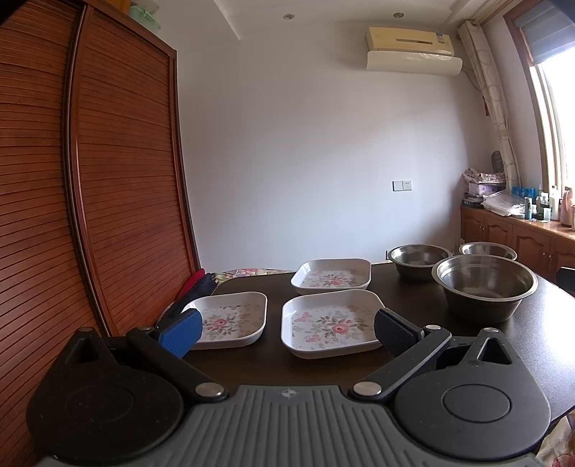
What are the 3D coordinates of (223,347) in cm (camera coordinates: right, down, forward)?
(-9.5, 13.9, 35.0)

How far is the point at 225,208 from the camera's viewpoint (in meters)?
2.306

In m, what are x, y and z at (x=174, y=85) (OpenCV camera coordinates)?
(-0.636, -0.891, 1.157)

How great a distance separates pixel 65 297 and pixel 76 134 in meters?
0.499

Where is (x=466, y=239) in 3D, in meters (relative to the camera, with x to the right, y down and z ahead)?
(1.577, -0.090, 2.029)

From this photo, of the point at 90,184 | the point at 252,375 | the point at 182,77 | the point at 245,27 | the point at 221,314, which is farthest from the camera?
the point at 182,77

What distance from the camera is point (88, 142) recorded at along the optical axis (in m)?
0.633

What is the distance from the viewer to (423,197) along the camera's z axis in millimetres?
2102

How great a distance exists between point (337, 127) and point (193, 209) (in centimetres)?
147.1

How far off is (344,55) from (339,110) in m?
0.549

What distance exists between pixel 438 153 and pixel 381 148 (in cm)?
54.8

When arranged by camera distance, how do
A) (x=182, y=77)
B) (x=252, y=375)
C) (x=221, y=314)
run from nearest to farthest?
1. (x=252, y=375)
2. (x=221, y=314)
3. (x=182, y=77)

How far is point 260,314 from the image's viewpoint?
43.2 centimetres

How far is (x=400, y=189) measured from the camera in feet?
6.918

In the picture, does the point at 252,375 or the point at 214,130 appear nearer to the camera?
the point at 252,375

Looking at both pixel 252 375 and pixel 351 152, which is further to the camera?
pixel 351 152

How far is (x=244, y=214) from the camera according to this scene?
2.304 metres

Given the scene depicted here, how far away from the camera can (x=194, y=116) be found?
2.104 metres

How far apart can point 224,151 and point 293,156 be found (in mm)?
606

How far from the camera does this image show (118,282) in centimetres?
80.1

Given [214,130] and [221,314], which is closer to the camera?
[221,314]

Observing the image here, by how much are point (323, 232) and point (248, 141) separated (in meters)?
1.014

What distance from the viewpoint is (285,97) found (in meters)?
2.002
